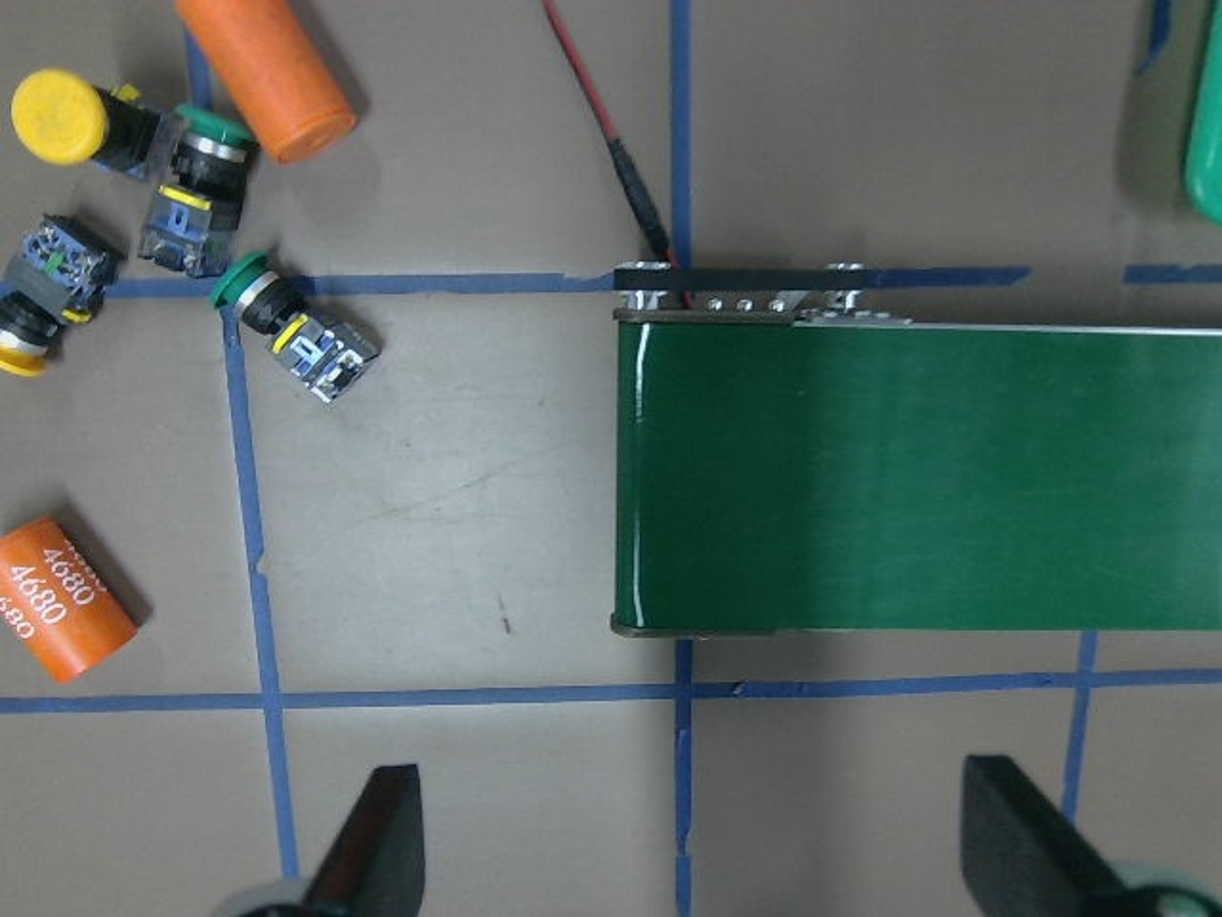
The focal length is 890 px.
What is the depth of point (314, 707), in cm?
52.0
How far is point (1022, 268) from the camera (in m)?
0.474
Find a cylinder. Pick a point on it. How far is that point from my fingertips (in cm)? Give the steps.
Where the fingertips would meet: pixel (684, 779), depth ~ 16.0 cm
Cylinder: pixel (256, 46), depth ~ 40.3 cm
Ahead = object depth - fingertip depth = 40.3 - 16.0 = 24.3 cm
Right of the fingertips ~ -17.6 cm
Down from the fingertips ~ -24.7 cm
Straight-line distance = sqrt(ahead**2 + right**2 + down**2) = sqrt(24.3**2 + (-17.6)**2 + (-24.7)**2) = 38.9 cm
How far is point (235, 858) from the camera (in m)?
0.541
